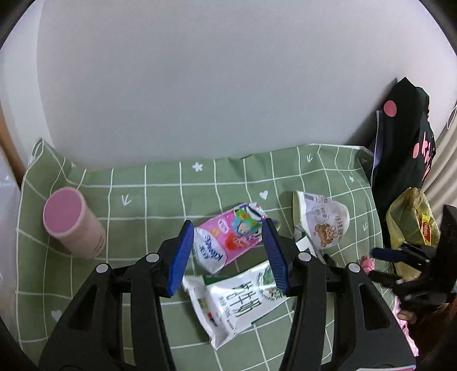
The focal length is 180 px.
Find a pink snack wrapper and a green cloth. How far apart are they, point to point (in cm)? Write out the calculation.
Pink snack wrapper: at (224, 237), depth ≈ 20.4 cm
Green cloth: at (165, 193), depth ≈ 22.3 cm
Offset in the image plane ≈ 9.4 cm
Depth offset = 22.3 - 20.4 = 1.9 cm
Total distance = √(offset in the image plane² + depth offset²) = √(9.4² + 1.9²) = 9.6 cm
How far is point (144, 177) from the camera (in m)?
0.23
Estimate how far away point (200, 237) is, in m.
0.19
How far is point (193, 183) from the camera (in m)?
0.24
